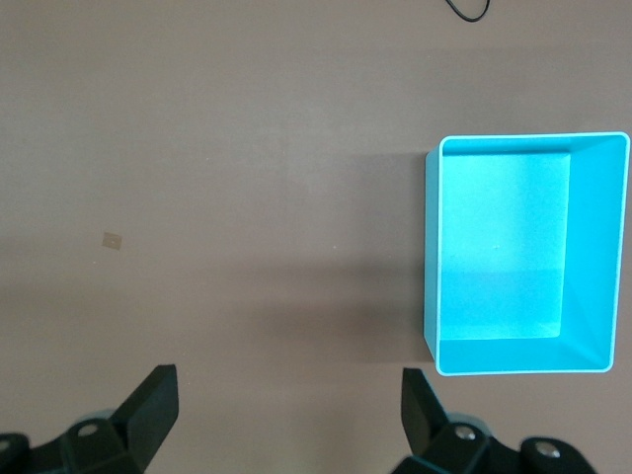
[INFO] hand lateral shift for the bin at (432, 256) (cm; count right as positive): 17.5
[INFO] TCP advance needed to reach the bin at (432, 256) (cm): 37.7
